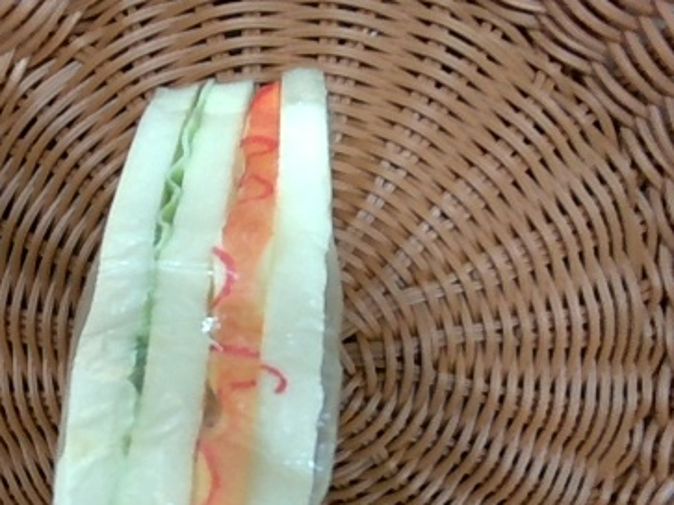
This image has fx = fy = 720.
Estimate the camera's range to the surface at (194, 362). (in meters) 0.131 m.
Using depth, how far is the surface at (188, 392) from the surface at (459, 130) in meters? 0.117 m.
In the actual world, the surface at (298, 327) is how far from the surface at (194, 362) in meters? 0.021 m.
